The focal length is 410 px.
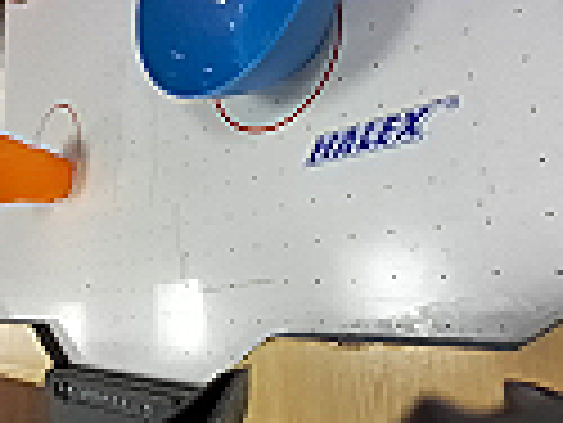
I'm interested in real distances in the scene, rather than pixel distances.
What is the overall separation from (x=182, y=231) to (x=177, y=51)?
0.469 feet

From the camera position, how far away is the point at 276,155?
0.951ft

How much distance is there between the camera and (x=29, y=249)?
1.818 feet

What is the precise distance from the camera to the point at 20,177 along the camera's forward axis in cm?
45.4

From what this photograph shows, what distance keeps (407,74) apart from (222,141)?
15.8 cm

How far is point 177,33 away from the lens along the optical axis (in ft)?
1.02

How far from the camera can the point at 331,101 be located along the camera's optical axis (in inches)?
10.35

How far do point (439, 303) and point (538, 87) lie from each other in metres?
0.12

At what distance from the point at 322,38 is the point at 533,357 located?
0.673 ft

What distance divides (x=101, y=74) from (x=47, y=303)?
27.6 cm

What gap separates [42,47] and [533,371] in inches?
26.87

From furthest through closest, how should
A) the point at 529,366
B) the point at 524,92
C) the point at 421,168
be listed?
1. the point at 421,168
2. the point at 524,92
3. the point at 529,366

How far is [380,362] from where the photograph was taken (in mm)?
206

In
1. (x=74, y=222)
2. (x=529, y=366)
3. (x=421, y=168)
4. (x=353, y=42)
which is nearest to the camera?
(x=529, y=366)

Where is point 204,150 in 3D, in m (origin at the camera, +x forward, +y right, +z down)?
(0.344, -0.063, -0.051)

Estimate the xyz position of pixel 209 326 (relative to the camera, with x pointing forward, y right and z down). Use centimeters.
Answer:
(31.7, -5.4, 8.8)

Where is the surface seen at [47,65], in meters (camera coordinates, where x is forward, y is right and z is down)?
(0.579, -0.316, -0.199)

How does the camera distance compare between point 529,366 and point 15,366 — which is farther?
point 15,366

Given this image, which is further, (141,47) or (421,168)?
(141,47)

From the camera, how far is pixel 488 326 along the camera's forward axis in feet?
0.61

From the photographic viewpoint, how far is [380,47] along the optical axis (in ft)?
0.80

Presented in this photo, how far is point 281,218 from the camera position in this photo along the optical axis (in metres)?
0.28

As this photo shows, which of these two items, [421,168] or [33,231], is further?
[33,231]
